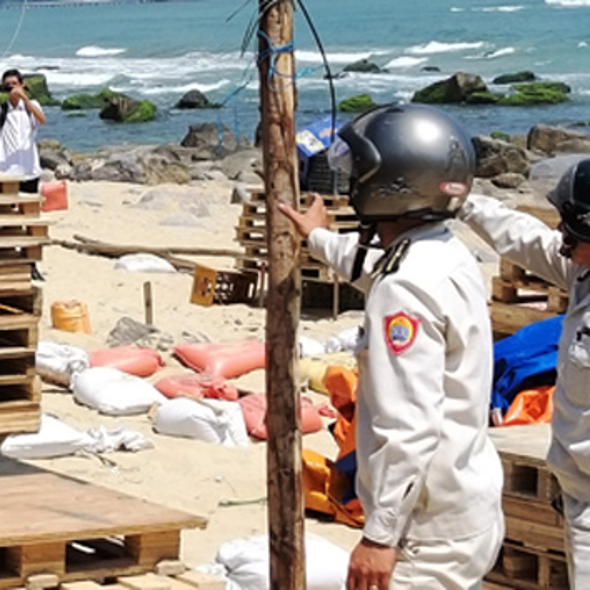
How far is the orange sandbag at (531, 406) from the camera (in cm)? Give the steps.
Edges: (503, 415), (552, 415)
Actual size ~ 26.4 cm
Size in pixels = 552 - 503 = 49 px
Focal length ~ 1710 px
Distance from the camera = focal length * actual size / size in pixels = 1710 * 26.4 / 49 = 921.3 cm
